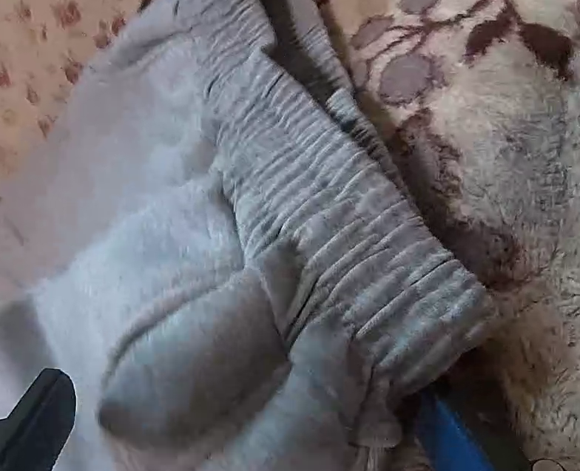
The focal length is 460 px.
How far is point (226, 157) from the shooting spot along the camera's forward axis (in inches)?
7.15

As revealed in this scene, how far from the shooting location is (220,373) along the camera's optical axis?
4.46 inches

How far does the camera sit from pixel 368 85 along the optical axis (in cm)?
18.8

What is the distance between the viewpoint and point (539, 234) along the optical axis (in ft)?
0.40

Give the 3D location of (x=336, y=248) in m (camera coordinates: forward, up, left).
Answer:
(0.125, -0.003, -0.013)

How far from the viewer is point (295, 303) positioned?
0.399ft

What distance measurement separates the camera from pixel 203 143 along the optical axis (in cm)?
21.2

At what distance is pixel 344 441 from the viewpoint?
106 millimetres

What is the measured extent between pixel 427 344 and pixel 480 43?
0.396 feet

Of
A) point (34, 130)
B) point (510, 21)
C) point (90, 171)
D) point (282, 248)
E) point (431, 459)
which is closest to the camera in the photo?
point (431, 459)

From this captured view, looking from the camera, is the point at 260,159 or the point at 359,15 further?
the point at 359,15

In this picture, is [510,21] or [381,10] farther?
[381,10]

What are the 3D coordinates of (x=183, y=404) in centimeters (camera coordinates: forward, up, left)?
(11.1, -4.4, 2.7)

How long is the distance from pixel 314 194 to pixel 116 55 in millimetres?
223

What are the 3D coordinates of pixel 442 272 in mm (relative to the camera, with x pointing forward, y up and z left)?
(114, -9, -40)

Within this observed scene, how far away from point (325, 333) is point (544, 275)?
6.6 centimetres

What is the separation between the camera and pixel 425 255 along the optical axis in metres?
0.12

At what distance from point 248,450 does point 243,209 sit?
79 millimetres

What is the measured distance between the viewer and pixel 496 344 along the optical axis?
0.12m

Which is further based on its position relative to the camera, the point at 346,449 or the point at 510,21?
the point at 510,21

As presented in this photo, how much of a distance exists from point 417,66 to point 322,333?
11.8 cm

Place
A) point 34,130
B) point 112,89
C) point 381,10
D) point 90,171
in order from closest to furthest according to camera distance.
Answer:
point 381,10, point 112,89, point 90,171, point 34,130

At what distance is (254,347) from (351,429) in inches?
1.30
